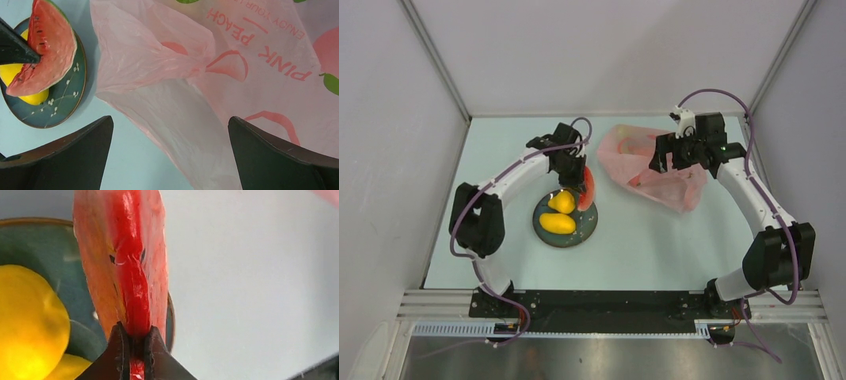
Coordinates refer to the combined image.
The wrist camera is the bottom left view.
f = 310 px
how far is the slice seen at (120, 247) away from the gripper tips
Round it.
6 cm

